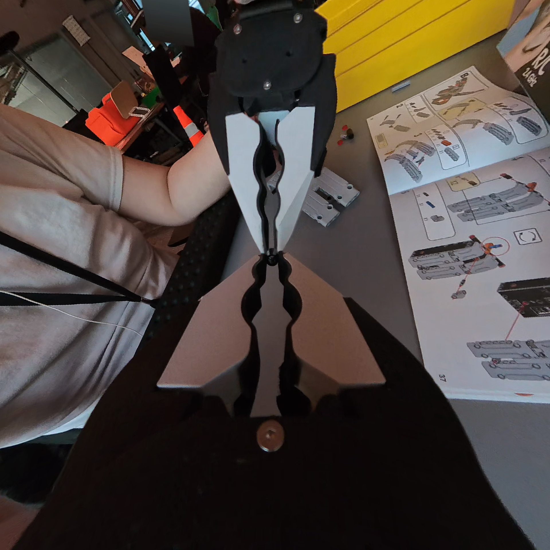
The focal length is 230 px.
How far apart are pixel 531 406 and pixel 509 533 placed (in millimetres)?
125

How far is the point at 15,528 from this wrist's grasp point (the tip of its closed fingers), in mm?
287

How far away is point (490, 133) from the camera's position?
20.3 centimetres

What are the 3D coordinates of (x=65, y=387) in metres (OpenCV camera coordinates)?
(-0.261, 0.140, 0.287)

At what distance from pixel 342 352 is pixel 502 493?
4.93 inches

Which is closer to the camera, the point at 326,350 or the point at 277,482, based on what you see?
the point at 277,482

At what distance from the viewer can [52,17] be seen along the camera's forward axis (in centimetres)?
413.7

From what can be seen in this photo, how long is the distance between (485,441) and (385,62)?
1.449ft

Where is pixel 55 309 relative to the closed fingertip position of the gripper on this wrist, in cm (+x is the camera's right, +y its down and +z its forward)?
(-25.9, 5.5, 12.1)

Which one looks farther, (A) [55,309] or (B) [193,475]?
(A) [55,309]

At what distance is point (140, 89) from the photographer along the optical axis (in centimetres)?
308.2

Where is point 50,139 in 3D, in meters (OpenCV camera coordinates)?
(-0.295, -0.178, 0.303)

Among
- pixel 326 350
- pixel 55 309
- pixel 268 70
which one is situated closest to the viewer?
pixel 326 350

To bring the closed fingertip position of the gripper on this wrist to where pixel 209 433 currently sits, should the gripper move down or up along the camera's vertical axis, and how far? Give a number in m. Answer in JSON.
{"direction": "down", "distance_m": 0.048}

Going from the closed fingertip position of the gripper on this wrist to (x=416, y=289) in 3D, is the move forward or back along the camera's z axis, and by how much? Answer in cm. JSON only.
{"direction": "forward", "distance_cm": 2.5}

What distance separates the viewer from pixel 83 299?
29.1 centimetres

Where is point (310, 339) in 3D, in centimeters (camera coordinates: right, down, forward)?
(1.2, 2.2, 7.8)

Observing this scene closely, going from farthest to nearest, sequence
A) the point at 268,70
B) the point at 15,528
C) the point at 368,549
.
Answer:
1. the point at 15,528
2. the point at 268,70
3. the point at 368,549

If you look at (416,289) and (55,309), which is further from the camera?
(55,309)

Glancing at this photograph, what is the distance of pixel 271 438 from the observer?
0.173ft

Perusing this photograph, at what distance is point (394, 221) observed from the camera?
22.4 centimetres

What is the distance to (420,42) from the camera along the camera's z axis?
1.002 ft

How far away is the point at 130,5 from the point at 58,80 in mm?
2089

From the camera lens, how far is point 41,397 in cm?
26.8

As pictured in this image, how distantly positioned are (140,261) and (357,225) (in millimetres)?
338

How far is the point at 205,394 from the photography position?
0.063 m

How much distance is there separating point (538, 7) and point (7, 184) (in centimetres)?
54.0
